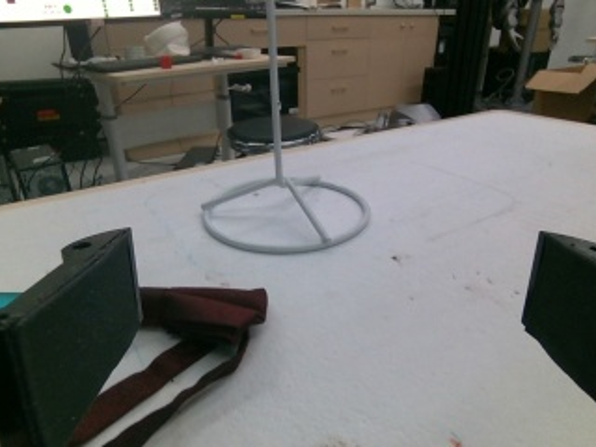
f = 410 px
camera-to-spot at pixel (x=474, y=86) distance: 8.0 feet
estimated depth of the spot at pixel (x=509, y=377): 0.6 feet
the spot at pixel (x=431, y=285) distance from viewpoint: 0.8 feet
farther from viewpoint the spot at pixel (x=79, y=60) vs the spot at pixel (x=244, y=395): the spot at pixel (x=79, y=60)
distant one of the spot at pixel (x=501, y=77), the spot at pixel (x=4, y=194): the spot at pixel (x=501, y=77)
